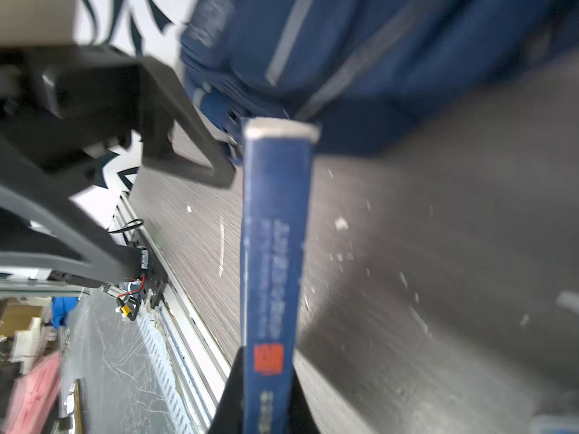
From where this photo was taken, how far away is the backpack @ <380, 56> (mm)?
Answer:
163 mm.
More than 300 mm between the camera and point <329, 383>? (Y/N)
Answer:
N.
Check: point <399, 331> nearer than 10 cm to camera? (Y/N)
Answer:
N.
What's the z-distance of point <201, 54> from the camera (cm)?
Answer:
34.5 cm.
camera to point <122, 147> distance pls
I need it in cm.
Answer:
14.6 cm.
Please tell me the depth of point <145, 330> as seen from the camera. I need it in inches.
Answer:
15.7 in.
